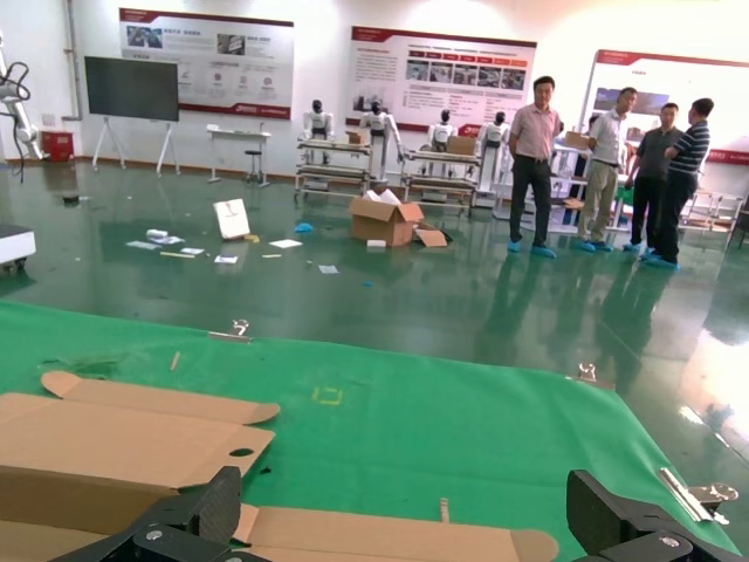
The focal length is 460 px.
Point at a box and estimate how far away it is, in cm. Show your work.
Location: (376, 221)
Edges: (352, 218), (413, 225)
Span in pixels = sqrt((413 - 352)^2 + (225 - 218)^2) = 61 px
True span ≈ 58.0 cm
Depth = focal length * true span / span in pixels = 460 * 58.0 / 61 = 437.4 cm
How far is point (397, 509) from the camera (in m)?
0.453
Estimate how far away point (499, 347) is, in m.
2.635
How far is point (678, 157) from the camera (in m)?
3.771
